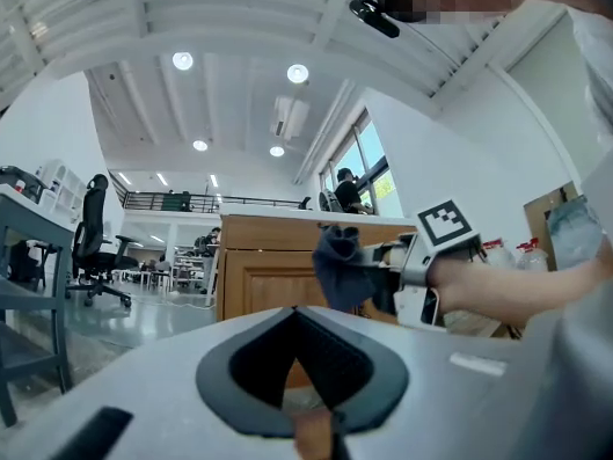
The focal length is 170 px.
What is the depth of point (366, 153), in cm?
415.4
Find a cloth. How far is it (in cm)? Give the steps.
Pixel: (347, 286)
Opposite edges: (328, 226), (353, 307)
Span in the image = √((353 − 328)² + (307 − 226)²) = 85 px
Physical span ≈ 13.0 cm
Distance = focal length × physical span / span in the image = 170 × 13.0 / 85 = 26.0 cm
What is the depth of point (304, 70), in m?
3.47
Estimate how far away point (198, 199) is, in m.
6.81
